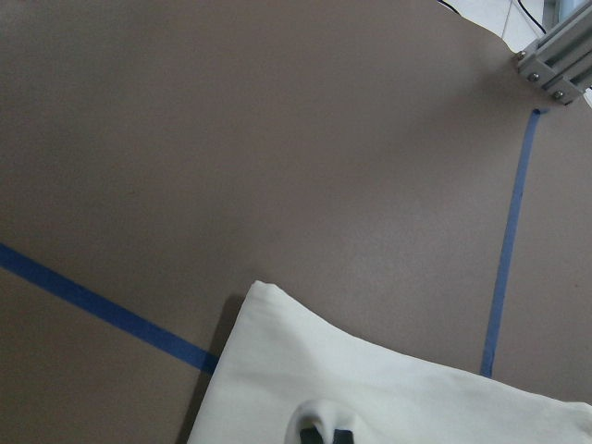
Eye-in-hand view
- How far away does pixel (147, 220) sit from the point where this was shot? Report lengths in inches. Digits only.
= 10.0
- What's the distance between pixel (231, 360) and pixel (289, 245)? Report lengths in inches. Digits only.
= 3.2
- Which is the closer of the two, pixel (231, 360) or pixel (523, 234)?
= pixel (231, 360)
